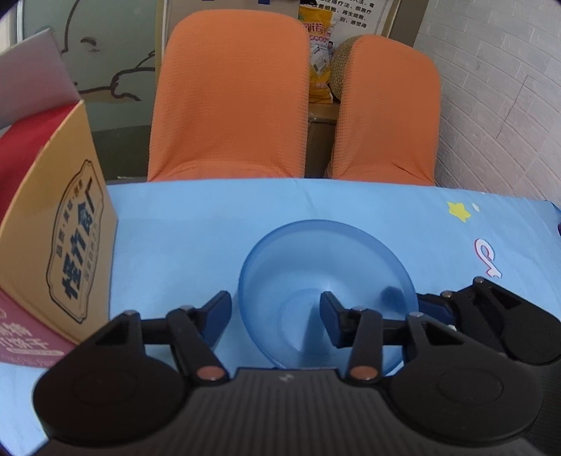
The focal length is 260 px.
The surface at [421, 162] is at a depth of 760mm.
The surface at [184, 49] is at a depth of 441mm.
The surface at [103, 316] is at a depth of 125mm.
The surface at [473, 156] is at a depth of 714mm.
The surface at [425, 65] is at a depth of 596mm.
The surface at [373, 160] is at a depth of 730mm.
